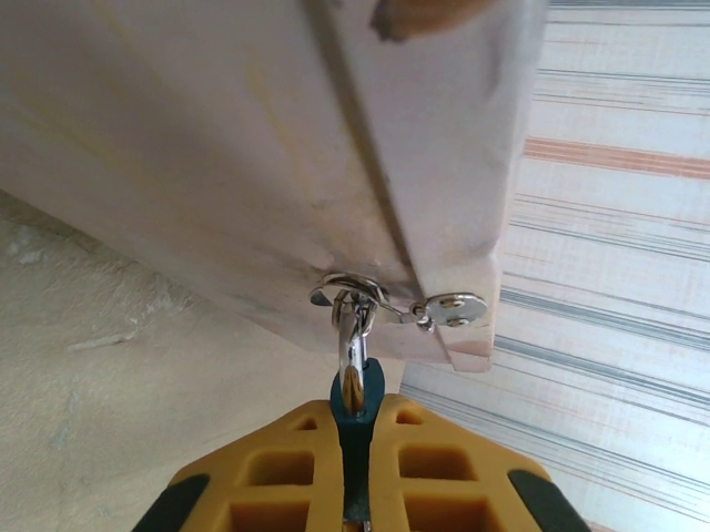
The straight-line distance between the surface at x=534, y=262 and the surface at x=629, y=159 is 193 mm.
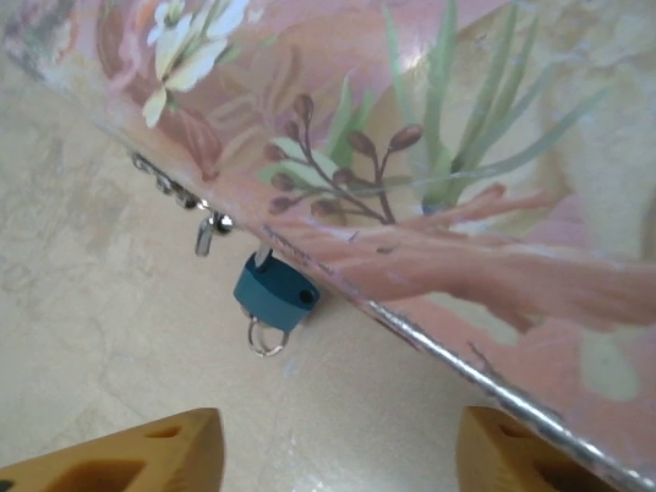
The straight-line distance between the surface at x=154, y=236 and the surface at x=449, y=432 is 170 mm.
